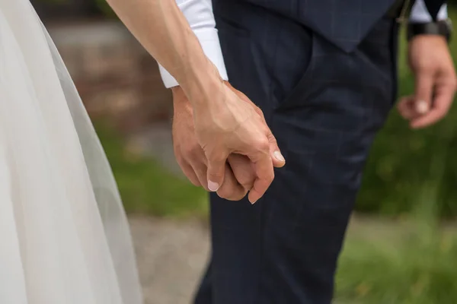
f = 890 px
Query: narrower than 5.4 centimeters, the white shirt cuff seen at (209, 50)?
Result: no
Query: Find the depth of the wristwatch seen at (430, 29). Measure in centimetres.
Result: 122.6 centimeters
